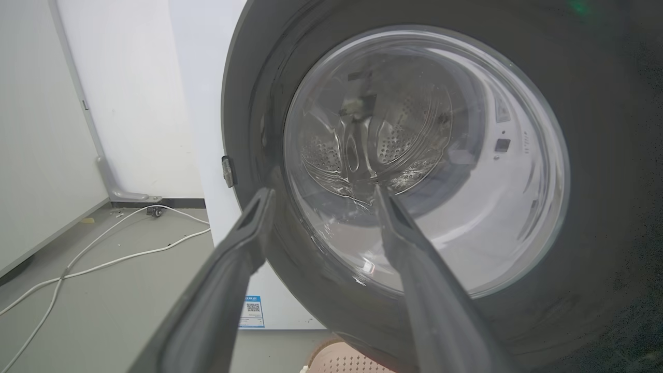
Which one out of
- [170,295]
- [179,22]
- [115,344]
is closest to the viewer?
[179,22]

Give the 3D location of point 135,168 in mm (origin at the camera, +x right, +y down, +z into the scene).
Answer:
(-809, -42, 1039)

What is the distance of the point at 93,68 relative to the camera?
2.833 ft

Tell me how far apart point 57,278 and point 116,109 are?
604mm

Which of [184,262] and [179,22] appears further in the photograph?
[184,262]

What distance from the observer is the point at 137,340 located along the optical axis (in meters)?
0.590

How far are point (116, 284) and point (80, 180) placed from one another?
459mm

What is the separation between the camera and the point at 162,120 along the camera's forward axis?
95.5 cm

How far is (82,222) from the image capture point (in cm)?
99.6

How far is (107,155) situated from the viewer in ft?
3.314

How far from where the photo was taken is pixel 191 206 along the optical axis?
1.132 metres

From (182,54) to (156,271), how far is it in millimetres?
738

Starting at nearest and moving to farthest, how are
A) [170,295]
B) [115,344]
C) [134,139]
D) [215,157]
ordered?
[215,157] < [115,344] < [170,295] < [134,139]

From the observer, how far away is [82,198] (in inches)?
36.14

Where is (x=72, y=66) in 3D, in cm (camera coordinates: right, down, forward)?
(-90.9, -39.6, 84.7)

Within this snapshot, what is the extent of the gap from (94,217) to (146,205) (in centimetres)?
20.5

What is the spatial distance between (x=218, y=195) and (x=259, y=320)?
33.5 centimetres

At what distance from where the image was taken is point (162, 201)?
110.9 centimetres

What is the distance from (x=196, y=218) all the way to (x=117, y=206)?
1.253 feet

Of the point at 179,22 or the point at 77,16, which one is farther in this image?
the point at 77,16

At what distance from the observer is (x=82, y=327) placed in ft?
1.994

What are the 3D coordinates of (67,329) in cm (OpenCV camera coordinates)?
(-66.7, 38.4, 60.0)
